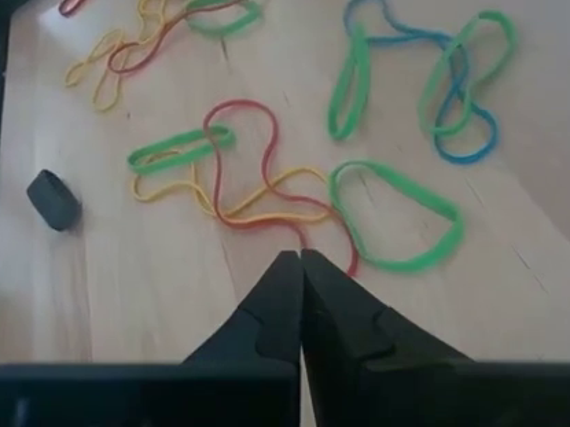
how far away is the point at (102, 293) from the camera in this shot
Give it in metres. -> It's about 0.263m away.
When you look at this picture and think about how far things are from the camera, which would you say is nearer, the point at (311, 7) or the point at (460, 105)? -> I'd say the point at (460, 105).
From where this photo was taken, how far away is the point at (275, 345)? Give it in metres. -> It's roughly 0.062m from the lens.
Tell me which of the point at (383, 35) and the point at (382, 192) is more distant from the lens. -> The point at (383, 35) is more distant.
